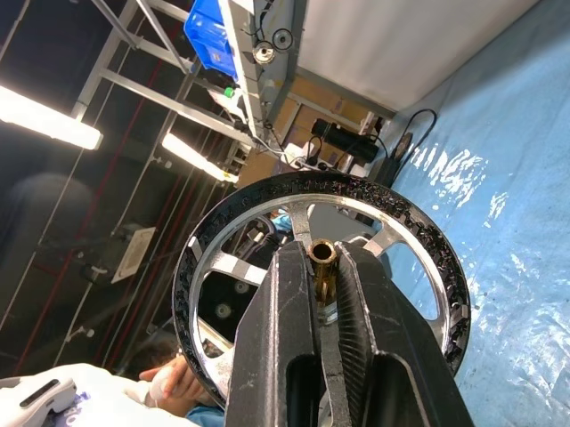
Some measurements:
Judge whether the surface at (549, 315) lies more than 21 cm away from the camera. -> Yes
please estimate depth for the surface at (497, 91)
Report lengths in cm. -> Its depth is about 62.5 cm.
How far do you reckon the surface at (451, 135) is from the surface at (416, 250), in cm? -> Somewhere around 70.9 cm.
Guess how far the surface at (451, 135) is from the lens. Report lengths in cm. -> About 72.3 cm from the camera.
